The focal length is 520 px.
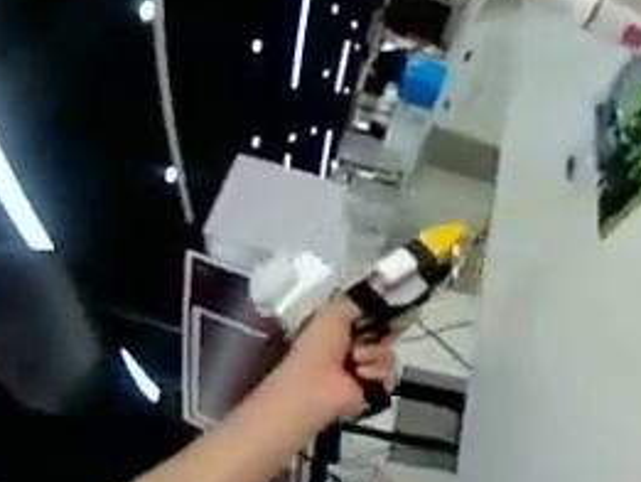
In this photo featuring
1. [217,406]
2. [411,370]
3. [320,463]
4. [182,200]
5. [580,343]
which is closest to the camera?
[580,343]

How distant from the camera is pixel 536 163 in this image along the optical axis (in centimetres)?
56.2

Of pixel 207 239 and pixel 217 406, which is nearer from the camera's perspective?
pixel 217 406

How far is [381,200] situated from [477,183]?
811mm

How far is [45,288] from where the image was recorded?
2.120ft

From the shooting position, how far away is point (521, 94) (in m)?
0.767

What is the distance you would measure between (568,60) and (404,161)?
10.457ft

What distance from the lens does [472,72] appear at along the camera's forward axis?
272.5 centimetres

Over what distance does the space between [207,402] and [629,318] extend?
2.584 feet

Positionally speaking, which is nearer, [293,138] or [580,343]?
[580,343]

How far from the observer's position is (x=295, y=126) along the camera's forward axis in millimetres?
5993

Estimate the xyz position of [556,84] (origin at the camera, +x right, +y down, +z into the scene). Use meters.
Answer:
(0.283, -0.203, 0.576)

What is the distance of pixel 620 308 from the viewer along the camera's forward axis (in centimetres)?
27.9

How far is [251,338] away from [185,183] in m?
4.068

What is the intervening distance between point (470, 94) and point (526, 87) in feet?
7.410

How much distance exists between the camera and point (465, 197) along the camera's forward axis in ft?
12.581

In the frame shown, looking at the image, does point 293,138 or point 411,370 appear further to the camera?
point 293,138

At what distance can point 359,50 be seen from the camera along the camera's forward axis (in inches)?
229.44

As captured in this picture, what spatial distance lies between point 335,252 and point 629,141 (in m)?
4.411

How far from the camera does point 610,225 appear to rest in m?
0.325

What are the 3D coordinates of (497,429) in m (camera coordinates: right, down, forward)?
(0.162, 0.179, 0.443)

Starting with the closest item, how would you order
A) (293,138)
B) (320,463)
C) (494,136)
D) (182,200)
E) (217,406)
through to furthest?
(320,463) → (217,406) → (494,136) → (182,200) → (293,138)

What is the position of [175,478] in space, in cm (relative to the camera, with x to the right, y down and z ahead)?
(-12.8, 18.2, 37.3)
